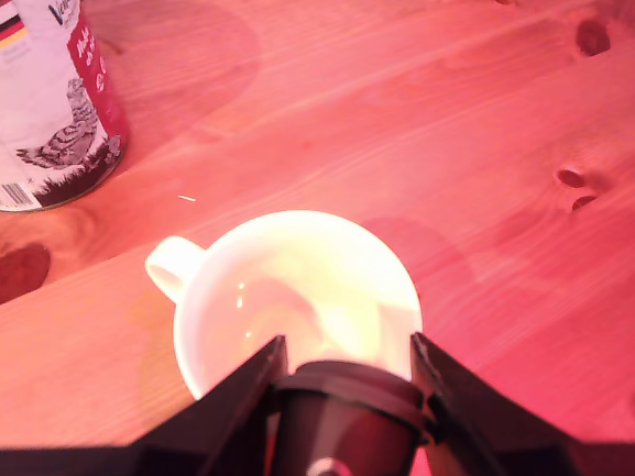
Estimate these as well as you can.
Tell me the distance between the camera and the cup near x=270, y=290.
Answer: 20.1 centimetres
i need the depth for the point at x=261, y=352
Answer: 11.7 centimetres
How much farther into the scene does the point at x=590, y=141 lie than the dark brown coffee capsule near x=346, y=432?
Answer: 22.7 centimetres
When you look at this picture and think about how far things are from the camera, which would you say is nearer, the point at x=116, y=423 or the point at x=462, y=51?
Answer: the point at x=116, y=423
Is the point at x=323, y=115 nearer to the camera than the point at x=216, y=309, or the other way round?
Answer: the point at x=216, y=309
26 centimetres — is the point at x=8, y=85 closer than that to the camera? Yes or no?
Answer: yes
